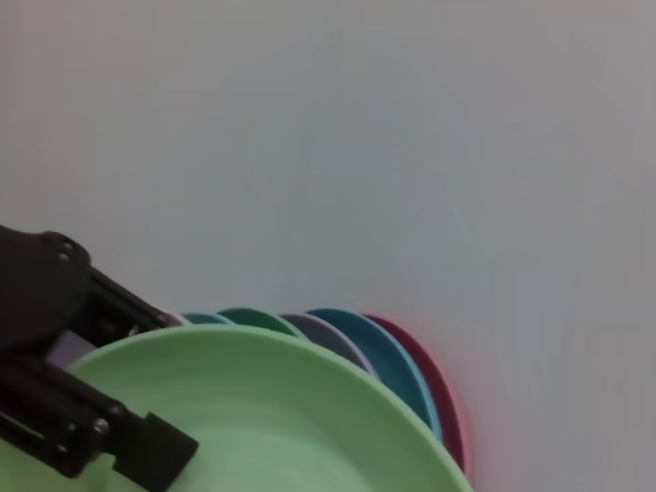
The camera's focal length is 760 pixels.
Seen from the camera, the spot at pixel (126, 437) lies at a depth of 25.9 centimeters.
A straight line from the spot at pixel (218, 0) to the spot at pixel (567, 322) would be 37.7 centimeters long.
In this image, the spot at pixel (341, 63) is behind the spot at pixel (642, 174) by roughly 12.2 centimeters.
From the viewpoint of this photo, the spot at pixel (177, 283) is 65.5 centimeters away.
